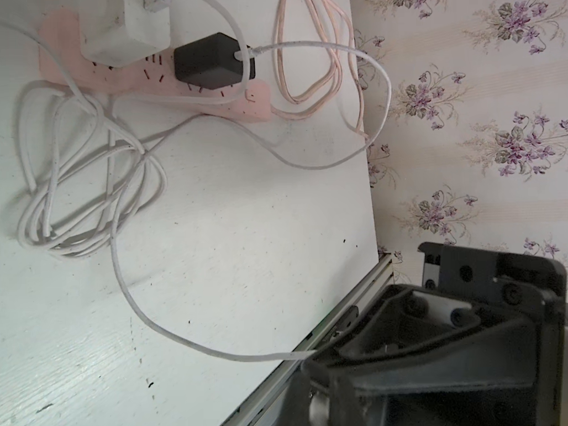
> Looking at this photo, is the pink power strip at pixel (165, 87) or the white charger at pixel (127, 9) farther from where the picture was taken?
pink power strip
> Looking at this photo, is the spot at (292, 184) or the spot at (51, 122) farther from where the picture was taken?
spot at (292, 184)
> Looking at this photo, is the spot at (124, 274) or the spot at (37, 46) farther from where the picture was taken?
spot at (124, 274)
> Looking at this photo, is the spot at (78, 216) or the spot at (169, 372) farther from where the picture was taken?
spot at (169, 372)
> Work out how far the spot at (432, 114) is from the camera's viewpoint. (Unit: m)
0.735
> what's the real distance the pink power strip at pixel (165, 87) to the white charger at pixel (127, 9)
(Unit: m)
0.092
